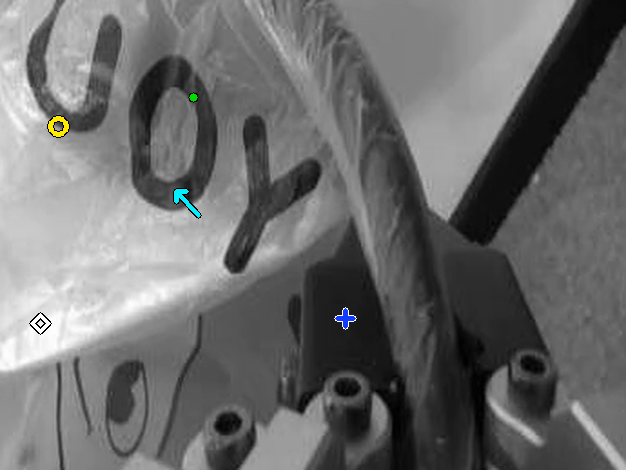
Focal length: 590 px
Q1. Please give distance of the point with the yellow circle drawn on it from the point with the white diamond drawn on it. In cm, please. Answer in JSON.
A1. {"answer_cm": 3.9}

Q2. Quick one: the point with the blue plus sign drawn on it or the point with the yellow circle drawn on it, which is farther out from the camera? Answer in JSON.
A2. {"answer": "point with the yellow circle drawn on it"}

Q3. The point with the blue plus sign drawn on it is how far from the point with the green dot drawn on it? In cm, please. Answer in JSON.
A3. {"answer_cm": 5.5}

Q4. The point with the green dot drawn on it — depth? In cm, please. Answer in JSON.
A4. {"answer_cm": 13.3}

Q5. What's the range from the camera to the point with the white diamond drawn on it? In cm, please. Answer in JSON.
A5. {"answer_cm": 15.1}

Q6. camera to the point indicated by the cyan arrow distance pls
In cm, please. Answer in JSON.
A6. {"answer_cm": 13.7}

